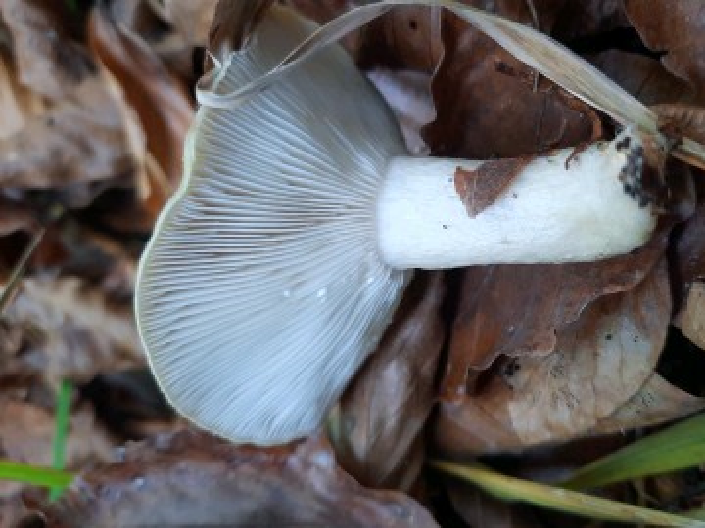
How long is the mushroom stem, as best you can tell in centimetres?
4.4
What size is the white mushroom cap along its longest edge in centimetres?
7.1
For the log: distance between the white mushroom cap at pixel 273,247 and the mushroom stem at pixel 519,214 in centimetres?
4.2
